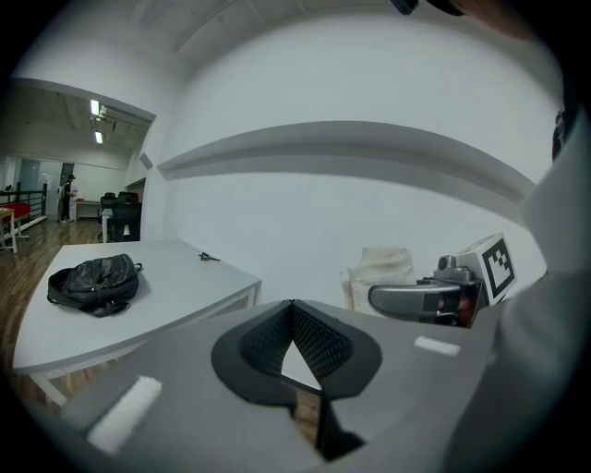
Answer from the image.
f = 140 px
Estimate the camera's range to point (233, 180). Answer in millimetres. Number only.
812
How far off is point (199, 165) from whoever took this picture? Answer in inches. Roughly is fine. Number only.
39
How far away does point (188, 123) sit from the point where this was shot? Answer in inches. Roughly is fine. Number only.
34
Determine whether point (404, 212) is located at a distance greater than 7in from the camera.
yes
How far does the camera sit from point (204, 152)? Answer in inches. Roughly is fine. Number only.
33
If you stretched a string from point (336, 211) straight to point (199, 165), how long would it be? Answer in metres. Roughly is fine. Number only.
1.14
